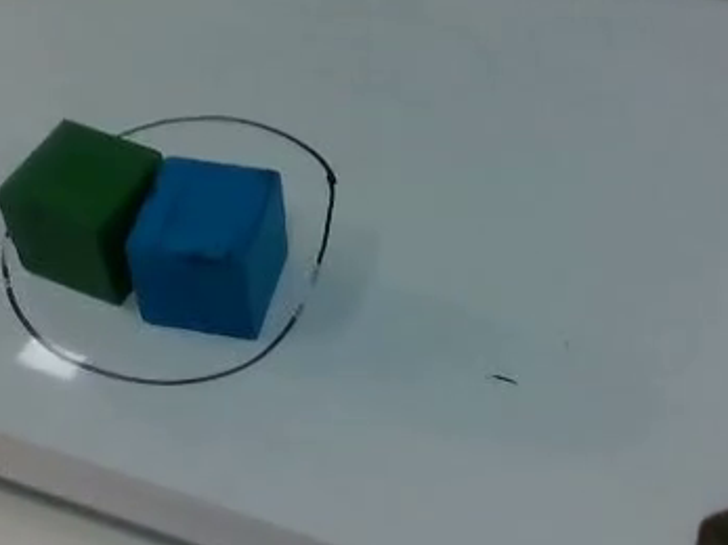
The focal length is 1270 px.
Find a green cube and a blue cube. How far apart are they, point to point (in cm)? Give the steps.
Green cube: at (74, 198), depth ≈ 49.9 cm
Blue cube: at (208, 233), depth ≈ 47.9 cm
Gap across the image ≈ 5.6 cm
Depth gap = 49.9 − 47.9 = 2.0 cm
Straight-line distance = √(gap across the image² + depth gap²) = √(5.6² + 2.0²) = 5.9 cm
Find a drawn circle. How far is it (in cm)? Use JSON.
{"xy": [87, 334], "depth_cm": 51.6}
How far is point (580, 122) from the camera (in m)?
0.586
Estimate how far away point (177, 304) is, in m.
0.499
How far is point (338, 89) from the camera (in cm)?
61.4
